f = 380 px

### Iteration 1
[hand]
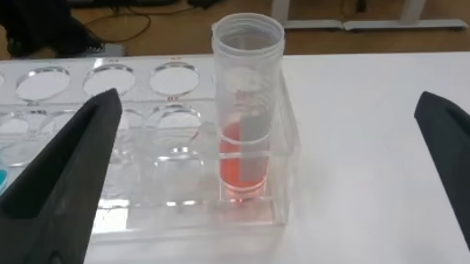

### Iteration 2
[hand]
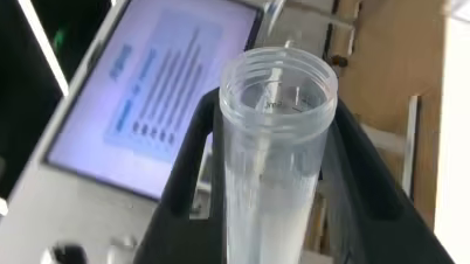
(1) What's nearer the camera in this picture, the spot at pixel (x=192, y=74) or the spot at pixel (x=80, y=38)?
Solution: spot at pixel (x=192, y=74)
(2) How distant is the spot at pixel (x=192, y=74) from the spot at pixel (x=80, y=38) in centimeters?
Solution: 310.0
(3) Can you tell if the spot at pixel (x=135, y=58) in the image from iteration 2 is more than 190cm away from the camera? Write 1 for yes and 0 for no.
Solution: 1
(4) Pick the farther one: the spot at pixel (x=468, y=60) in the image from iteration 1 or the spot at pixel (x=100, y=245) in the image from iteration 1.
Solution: spot at pixel (x=468, y=60) in the image from iteration 1
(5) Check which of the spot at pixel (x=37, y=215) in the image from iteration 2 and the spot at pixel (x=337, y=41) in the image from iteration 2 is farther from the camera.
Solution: spot at pixel (x=337, y=41) in the image from iteration 2
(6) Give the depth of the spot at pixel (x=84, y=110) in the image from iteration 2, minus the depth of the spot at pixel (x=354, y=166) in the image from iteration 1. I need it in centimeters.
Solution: 269.2
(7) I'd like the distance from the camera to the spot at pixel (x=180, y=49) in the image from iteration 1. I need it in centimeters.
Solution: 156.3
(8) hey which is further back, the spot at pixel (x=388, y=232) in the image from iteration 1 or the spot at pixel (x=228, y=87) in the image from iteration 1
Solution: spot at pixel (x=388, y=232) in the image from iteration 1
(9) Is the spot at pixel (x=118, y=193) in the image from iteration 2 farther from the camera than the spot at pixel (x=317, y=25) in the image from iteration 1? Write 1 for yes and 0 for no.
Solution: 1
